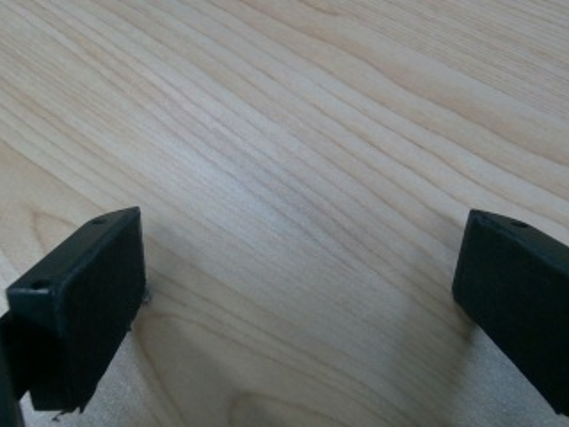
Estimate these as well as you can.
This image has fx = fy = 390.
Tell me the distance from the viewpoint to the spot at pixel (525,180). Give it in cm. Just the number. 12.1
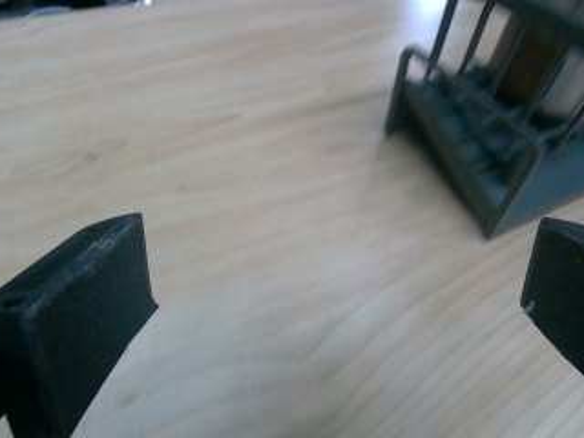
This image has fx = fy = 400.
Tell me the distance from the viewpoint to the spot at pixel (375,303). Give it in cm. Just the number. 17.4
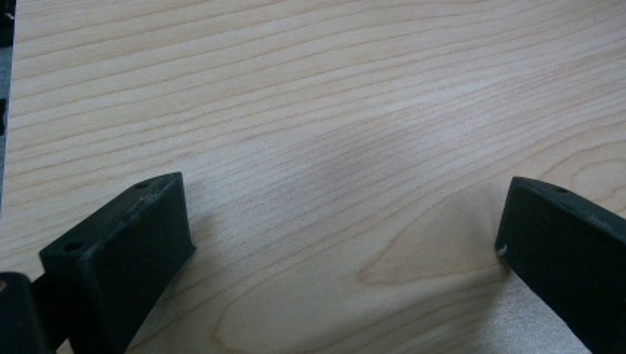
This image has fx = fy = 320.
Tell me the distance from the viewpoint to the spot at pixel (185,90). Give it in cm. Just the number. 12.2
